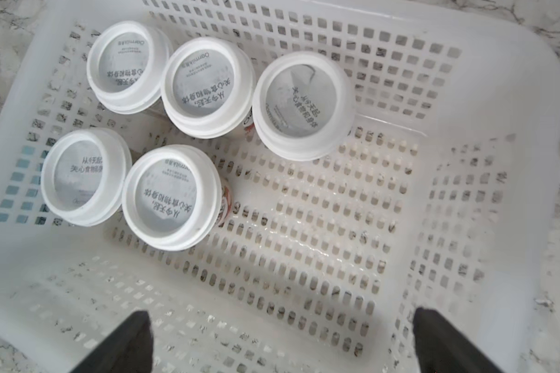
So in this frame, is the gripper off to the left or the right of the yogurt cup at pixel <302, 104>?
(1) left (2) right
(1)
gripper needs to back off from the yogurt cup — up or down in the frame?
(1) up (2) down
(2)
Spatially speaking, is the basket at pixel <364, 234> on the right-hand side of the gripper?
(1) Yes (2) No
(1)
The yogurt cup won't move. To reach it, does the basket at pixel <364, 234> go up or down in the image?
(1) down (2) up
(2)
